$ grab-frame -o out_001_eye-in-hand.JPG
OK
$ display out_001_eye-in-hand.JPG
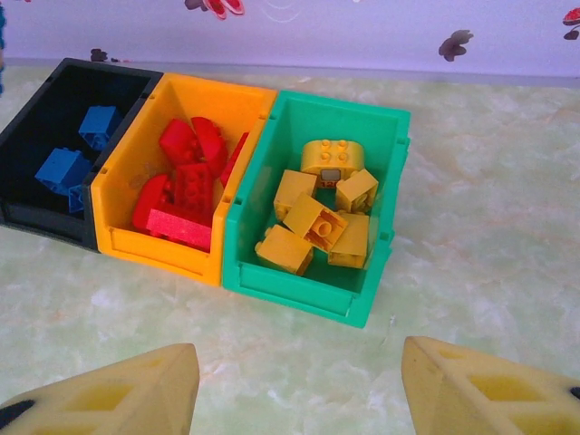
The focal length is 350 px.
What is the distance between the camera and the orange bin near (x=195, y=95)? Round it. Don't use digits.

Fourteen inches

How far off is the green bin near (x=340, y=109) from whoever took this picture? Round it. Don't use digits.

Twelve inches

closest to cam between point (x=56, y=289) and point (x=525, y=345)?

Point (x=525, y=345)

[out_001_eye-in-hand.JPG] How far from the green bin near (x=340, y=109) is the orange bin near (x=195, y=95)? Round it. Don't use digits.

Six inches

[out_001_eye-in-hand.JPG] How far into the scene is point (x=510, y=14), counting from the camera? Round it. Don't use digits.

Fifteen inches

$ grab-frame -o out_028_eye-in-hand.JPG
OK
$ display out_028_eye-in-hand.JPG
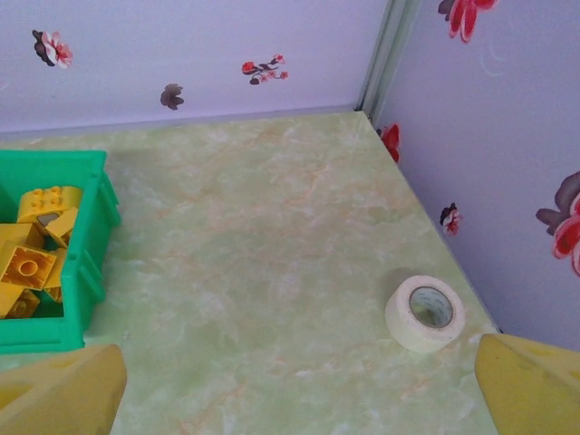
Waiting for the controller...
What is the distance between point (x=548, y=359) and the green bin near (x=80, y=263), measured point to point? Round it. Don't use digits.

Twelve inches

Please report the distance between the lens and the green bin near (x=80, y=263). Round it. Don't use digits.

Eleven inches

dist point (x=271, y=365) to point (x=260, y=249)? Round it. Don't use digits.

Five inches

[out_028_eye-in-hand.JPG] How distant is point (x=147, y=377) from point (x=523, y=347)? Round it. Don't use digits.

Twelve inches

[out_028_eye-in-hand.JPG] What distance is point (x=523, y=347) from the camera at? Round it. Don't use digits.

Three inches

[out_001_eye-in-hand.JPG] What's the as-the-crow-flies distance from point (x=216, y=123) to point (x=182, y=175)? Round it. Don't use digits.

Three inches

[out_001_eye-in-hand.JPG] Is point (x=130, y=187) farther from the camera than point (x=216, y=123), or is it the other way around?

Point (x=216, y=123)

